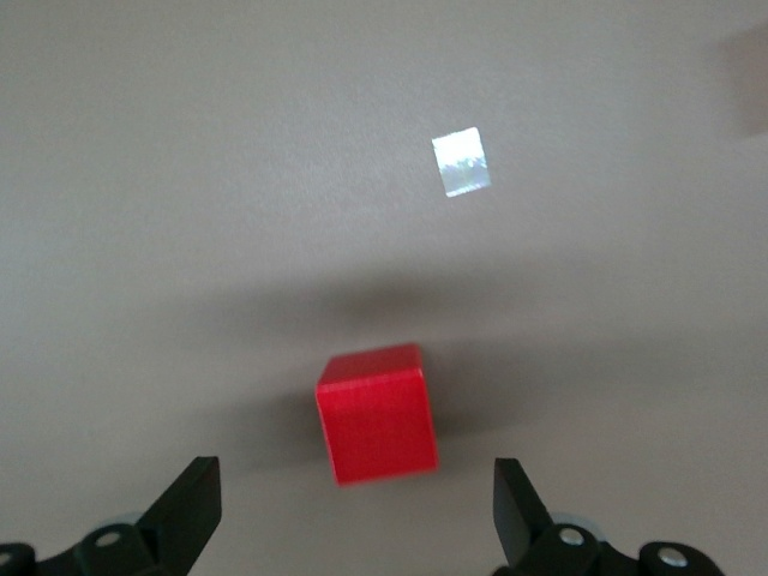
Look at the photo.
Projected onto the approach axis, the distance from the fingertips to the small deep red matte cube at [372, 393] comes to 0.04 meters.
